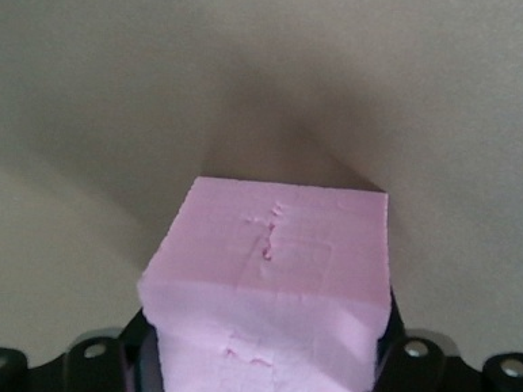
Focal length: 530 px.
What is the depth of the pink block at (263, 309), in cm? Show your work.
Real size ≈ 5.9 cm
Opposite edges: (144, 309), (389, 309)
Size in the image = 389 − 144 = 245 px
Depth = focal length × real size ÷ size in the image = 530 × 5.9 ÷ 245 = 12.8 cm
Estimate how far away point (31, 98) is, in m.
0.18
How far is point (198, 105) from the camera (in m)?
0.17
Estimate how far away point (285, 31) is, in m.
0.16
